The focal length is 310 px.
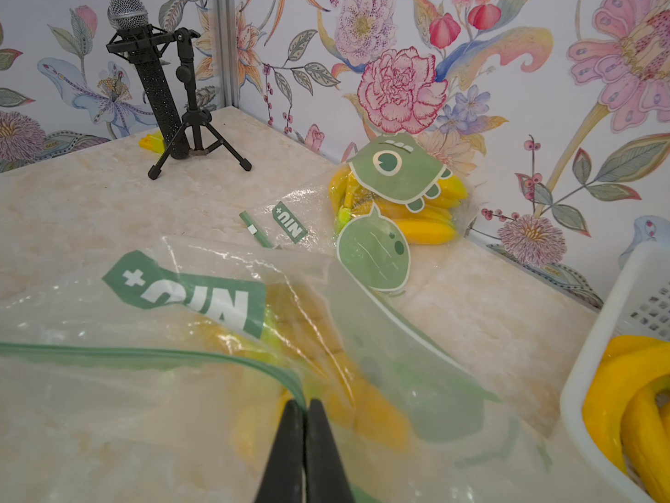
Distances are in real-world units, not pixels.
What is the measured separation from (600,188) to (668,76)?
0.12m

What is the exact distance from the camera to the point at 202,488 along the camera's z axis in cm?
25.2

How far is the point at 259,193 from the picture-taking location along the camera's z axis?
0.54 m

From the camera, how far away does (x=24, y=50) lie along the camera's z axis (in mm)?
457

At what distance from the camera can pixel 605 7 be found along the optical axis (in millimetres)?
362

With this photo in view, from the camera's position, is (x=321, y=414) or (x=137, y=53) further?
(x=137, y=53)

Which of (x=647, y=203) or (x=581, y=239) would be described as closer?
(x=647, y=203)

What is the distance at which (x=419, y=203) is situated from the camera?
47.4 cm

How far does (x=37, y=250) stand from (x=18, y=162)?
10.98 inches

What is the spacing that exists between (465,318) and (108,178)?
1.958 ft

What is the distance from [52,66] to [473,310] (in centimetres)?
78.3

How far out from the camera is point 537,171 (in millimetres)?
470

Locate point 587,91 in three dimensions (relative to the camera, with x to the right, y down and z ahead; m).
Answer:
(0.307, -0.183, 0.402)

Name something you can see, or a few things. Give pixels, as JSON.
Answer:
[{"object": "yellow banana", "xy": [361, 397]}]

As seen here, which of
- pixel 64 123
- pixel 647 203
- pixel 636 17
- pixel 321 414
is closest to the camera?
pixel 321 414

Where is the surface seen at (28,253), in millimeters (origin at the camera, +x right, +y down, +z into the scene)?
(-402, 2, 369)

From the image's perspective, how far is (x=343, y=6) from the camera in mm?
529

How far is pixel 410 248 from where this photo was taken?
1.646 feet
